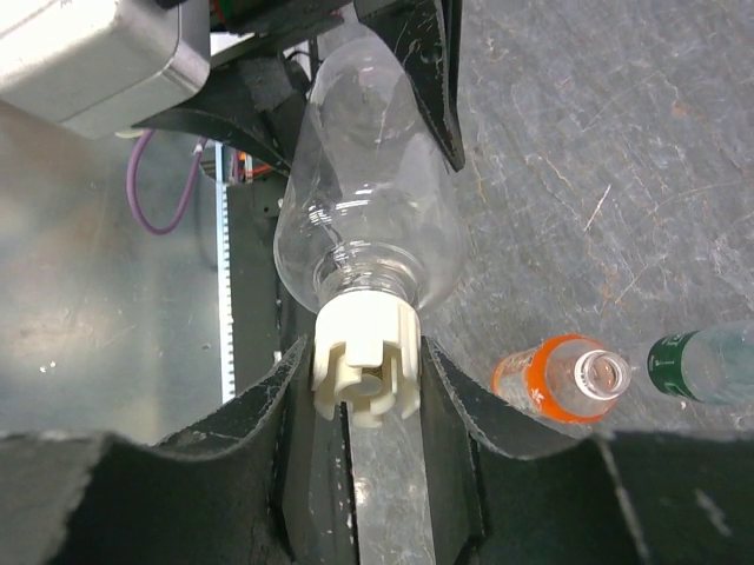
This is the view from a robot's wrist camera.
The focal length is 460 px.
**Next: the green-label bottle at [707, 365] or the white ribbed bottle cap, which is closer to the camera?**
white ribbed bottle cap

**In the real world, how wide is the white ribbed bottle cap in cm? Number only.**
2.8

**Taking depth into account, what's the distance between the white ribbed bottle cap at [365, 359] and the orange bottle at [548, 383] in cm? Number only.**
24.1

